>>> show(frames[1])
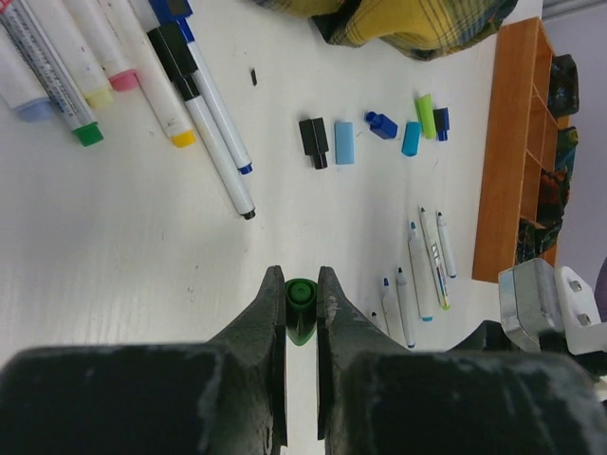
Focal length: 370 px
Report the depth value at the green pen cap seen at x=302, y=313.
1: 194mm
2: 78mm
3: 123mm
3
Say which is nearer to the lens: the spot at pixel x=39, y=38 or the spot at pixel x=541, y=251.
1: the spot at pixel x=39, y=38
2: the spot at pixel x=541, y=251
1
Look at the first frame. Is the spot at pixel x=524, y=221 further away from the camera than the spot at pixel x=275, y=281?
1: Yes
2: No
1
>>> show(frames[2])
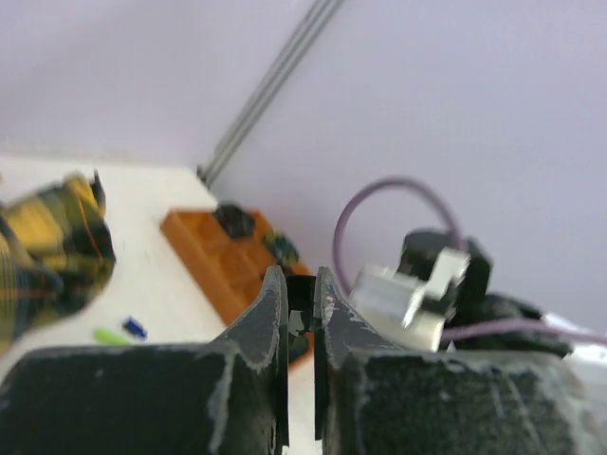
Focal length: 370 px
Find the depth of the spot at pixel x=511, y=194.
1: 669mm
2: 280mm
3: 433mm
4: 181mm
1
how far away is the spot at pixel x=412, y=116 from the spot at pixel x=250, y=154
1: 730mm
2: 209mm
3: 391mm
3
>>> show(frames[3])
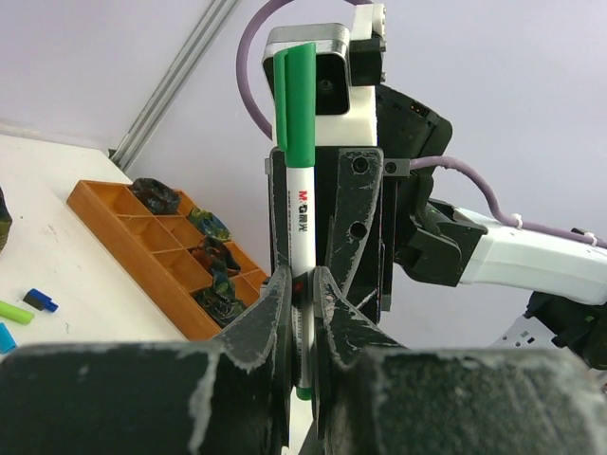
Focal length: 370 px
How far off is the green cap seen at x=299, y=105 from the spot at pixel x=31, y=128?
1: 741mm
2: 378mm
1
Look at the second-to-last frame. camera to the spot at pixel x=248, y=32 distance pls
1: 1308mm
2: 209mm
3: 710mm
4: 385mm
3
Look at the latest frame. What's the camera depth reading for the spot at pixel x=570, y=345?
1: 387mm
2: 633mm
1
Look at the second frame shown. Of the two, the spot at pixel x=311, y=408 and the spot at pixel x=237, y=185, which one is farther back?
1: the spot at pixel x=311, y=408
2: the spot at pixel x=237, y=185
2
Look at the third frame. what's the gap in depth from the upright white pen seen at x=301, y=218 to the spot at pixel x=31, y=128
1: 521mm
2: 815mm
1
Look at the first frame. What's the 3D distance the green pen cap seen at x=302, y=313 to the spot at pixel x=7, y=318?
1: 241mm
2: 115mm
2
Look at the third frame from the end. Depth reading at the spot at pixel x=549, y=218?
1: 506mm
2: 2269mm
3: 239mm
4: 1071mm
1
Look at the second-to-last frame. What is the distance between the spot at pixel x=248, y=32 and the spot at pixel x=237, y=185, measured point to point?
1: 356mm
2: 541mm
1
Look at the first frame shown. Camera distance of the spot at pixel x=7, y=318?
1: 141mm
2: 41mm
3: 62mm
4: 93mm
1
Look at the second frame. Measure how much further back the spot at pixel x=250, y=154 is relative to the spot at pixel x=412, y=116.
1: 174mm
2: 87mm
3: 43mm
1
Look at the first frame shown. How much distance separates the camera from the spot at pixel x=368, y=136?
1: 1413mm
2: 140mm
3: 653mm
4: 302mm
4
